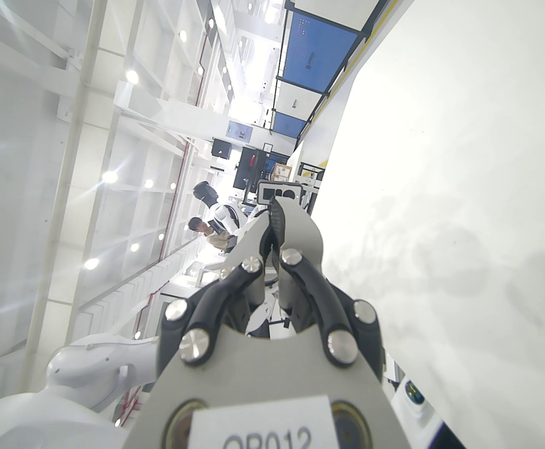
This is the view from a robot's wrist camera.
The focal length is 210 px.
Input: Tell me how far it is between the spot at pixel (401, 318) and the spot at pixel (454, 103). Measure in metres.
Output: 0.25 m.
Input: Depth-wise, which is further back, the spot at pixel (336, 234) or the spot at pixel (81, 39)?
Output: The spot at pixel (81, 39).
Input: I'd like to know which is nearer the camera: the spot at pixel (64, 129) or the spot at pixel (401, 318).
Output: The spot at pixel (401, 318).
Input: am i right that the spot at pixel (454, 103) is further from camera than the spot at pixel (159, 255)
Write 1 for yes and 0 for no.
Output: 0
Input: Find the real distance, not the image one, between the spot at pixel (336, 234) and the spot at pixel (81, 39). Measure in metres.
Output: 5.12 m.
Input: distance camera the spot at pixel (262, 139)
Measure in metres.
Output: 5.47 m.
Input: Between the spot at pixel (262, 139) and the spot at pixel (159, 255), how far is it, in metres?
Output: 4.87 m.
